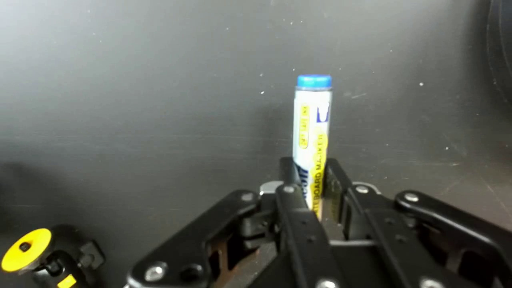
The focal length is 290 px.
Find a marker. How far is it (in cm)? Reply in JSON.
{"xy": [313, 124], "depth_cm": 15.0}
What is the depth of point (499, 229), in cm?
10.2
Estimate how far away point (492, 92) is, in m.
0.226
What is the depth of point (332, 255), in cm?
8.1
